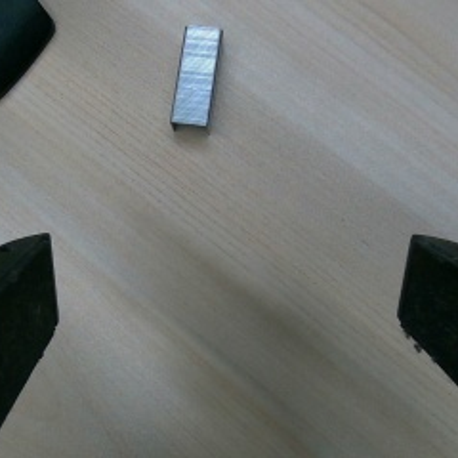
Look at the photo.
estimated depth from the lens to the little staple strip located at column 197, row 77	14 centimeters
